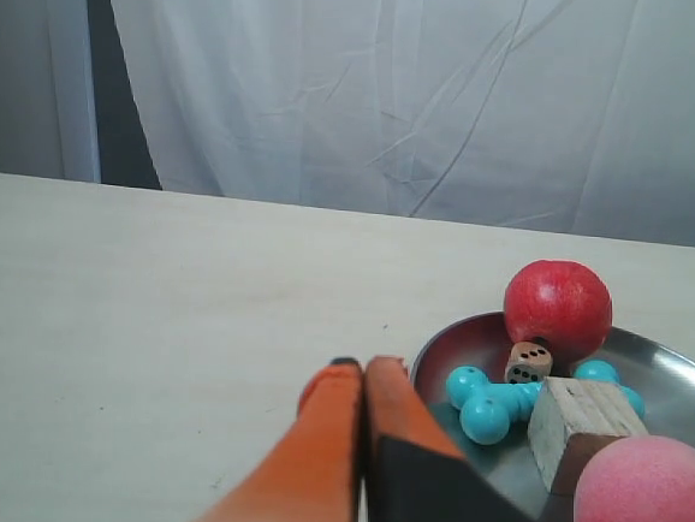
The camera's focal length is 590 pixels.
Prompt: What's the distance to point (293,99) from the camera position, in millimeters?
Response: 786 mm.

Prompt: What's the distance to point (85,363) from the camera position, in millimeters?
Response: 422 mm.

Prompt: What's the distance to point (346,33) from the camera position, in millimeters?
Response: 740 mm.

